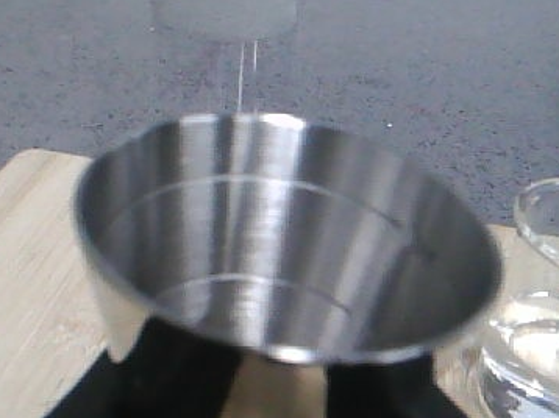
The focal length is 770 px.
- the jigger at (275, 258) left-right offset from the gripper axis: right 0.3 centimeters
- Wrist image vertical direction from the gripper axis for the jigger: up
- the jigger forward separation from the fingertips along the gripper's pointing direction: 1.1 centimeters
